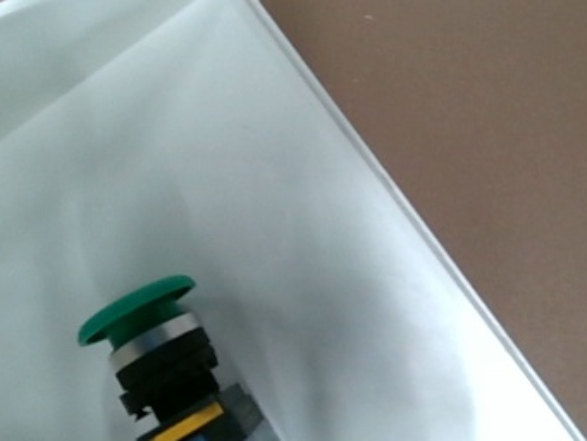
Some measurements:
**How much greater is the camera distance to point column 580, row 335 than to the green-capped button at column 183, row 417? Use a full sentence.**
Relative to the camera, point column 580, row 335 is deeper than the green-capped button at column 183, row 417 by 9.6cm.

**Say the depth of point column 546, row 19. Use a full sentence.**
The depth of point column 546, row 19 is 30.4cm.

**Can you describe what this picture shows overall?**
A push button with a green mushroom-shaped cap, a silver collar and a black body lies near the bottom left. It sits inside a white tray or box with a thin raised edge. A plain brown surface fills the upper right.

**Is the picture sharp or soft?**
It is rather soft and slightly blurry.

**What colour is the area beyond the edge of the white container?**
It is a plain brown surface.

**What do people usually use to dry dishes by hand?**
A dish towel

**What's the depth of the point at column 438, row 264 in this frame? Use a full sentence.**
The photo places the point at column 438, row 264 at a depth of 21.8cm.

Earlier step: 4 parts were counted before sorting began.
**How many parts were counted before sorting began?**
4 parts

